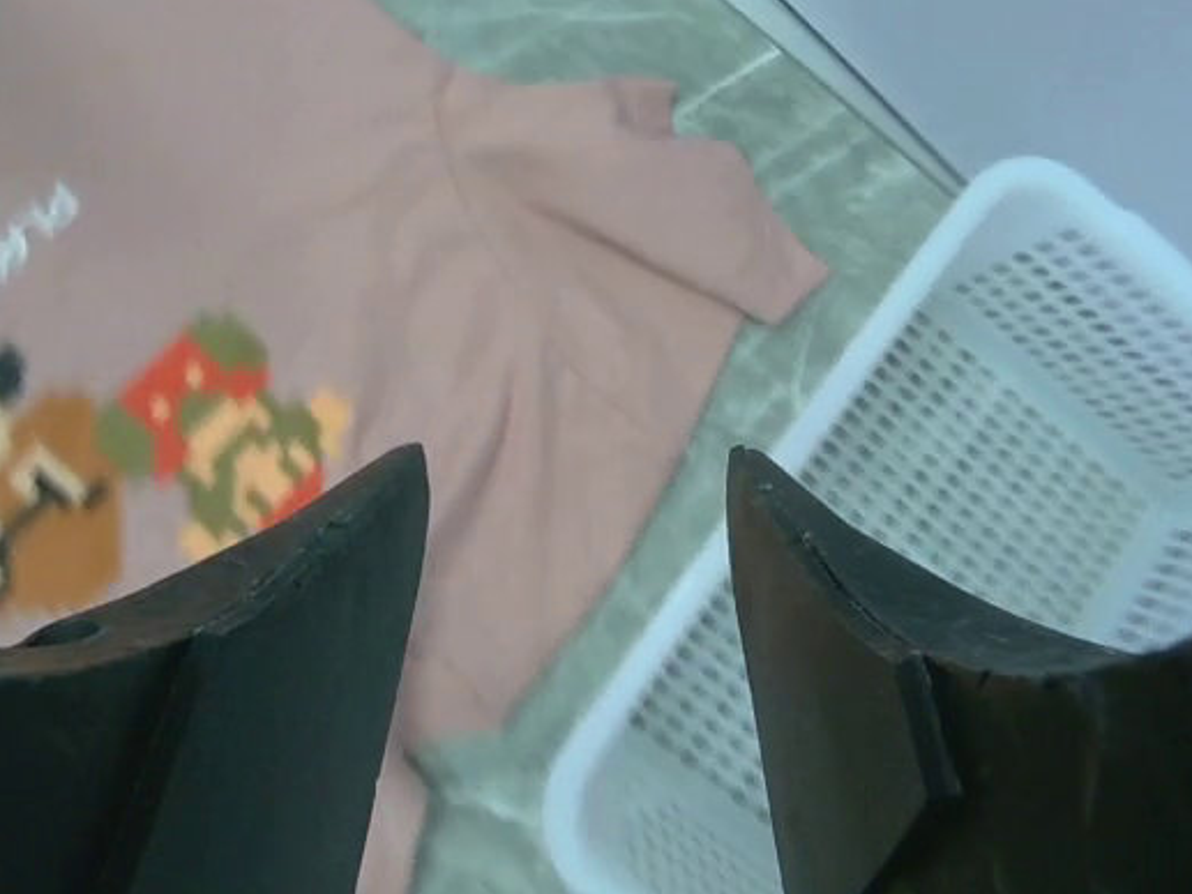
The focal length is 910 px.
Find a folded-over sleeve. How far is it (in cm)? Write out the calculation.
Position in the image: (637, 236)
Edges: (469, 73), (731, 336)
Size in the image = √((731 - 469)² + (336 - 73)²) = 371 px
Real size ≈ 18.1 cm
Depth = focal length · real size / size in the image = 910 · 18.1 / 371 = 44.4 cm
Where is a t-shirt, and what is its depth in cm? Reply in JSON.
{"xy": [201, 245], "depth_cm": 40.9}
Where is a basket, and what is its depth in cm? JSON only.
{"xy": [1057, 420], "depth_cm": 47.6}
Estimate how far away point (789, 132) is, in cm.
46.7
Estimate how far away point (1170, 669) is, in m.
0.04
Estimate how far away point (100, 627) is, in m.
0.08
